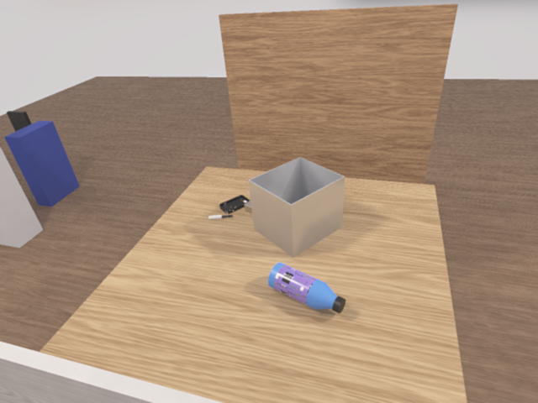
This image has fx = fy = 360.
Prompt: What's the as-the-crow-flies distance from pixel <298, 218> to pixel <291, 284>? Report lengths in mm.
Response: 152

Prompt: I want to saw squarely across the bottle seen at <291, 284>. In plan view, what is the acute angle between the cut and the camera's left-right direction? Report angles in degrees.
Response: 51

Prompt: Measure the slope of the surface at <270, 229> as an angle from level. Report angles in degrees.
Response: 90

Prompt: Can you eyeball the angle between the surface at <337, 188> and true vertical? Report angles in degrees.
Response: 0

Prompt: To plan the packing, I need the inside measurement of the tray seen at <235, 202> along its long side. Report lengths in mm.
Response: 77

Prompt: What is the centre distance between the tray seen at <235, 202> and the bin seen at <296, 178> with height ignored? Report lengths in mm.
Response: 212

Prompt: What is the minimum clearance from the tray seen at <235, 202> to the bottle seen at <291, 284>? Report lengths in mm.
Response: 292

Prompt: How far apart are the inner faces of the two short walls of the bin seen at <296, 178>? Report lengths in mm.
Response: 165

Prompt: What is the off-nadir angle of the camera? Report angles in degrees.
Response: 57

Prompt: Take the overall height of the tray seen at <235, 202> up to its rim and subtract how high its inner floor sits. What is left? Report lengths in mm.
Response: 8

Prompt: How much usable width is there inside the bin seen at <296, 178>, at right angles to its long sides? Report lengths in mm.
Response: 148

